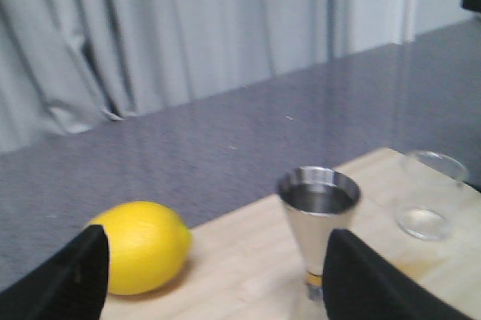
<question>Where does the jigger at (317, 246) sit laterally compared with the fingertips?</question>
<answer>Laterally, the jigger at (317, 246) lies away from the gripper tips by 57 millimeters to the right.</answer>
<question>By how much, and which way, is the lemon at (141, 245) off to the side of the gripper?</question>
<answer>The lateral offset of the lemon at (141, 245) from the gripper fingertips is 53 millimeters to the left.</answer>
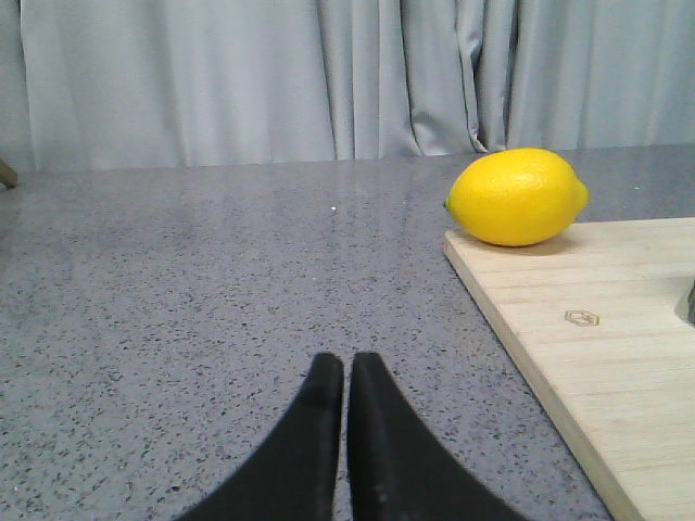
<question>Where does the yellow lemon at (517, 197) sit laterally compared with the fingertips?</question>
<answer>Laterally, the yellow lemon at (517, 197) lies away from the gripper tips by 110 millimeters to the right.</answer>
